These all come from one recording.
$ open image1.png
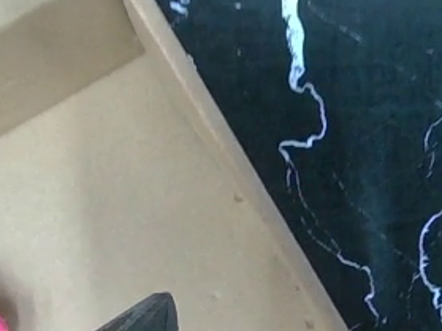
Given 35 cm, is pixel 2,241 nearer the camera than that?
Yes.
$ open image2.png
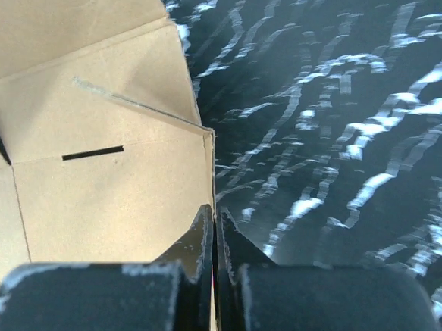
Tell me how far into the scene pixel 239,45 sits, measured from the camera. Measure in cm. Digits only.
26.0
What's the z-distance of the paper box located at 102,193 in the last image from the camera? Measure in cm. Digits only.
20.3
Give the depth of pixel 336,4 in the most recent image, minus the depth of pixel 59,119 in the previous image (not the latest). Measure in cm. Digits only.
4.3
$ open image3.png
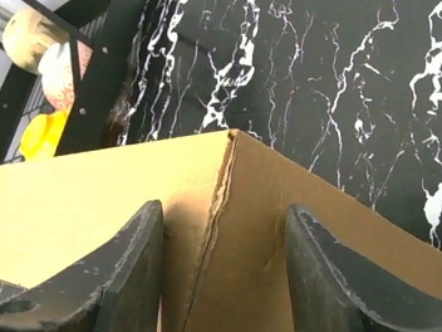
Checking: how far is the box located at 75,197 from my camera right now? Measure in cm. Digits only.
19.3
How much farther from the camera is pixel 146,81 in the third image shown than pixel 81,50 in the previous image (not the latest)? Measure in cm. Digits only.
42.9
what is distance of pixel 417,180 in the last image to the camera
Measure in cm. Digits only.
29.1
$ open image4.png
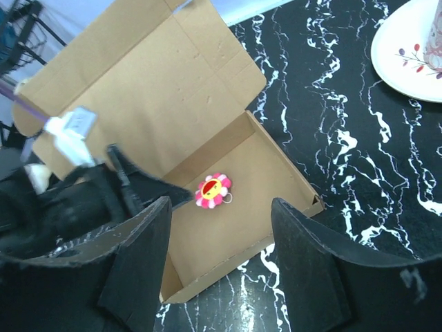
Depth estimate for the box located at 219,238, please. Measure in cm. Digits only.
43.5
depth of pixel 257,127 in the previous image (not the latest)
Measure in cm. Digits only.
41.6
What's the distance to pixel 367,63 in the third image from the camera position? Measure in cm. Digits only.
35.5
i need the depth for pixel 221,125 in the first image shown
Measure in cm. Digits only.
16.1
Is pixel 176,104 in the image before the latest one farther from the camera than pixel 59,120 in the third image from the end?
Yes.
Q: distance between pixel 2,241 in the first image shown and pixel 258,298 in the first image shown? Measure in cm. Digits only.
8.9
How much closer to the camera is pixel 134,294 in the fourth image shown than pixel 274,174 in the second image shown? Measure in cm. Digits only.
17.9
